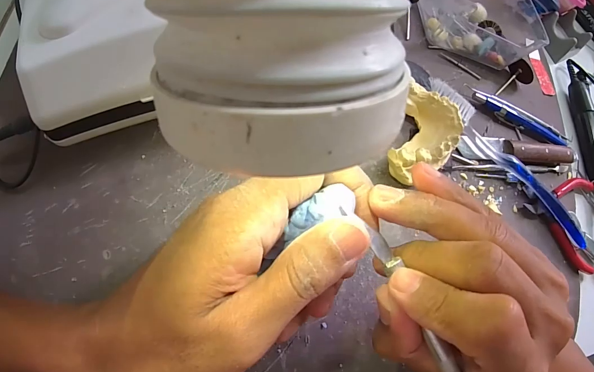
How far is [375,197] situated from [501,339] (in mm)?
69

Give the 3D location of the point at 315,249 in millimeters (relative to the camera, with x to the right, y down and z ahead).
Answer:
(6, 21, 114)

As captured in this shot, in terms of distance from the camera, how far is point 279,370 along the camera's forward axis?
0.167m

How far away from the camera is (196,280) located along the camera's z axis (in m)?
0.101

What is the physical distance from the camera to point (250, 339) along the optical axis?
0.100m

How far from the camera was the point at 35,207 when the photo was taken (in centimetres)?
15.9

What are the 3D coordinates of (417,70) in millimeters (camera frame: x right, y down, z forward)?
(90, -86, 237)

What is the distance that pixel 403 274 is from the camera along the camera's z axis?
11.5cm

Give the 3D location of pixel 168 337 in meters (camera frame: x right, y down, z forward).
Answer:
(-0.040, 0.048, 0.097)

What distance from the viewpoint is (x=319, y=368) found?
6.75 inches

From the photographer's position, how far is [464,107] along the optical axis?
220 millimetres

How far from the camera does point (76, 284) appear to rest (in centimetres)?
15.4

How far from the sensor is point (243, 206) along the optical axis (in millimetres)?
114

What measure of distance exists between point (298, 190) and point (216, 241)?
0.114ft
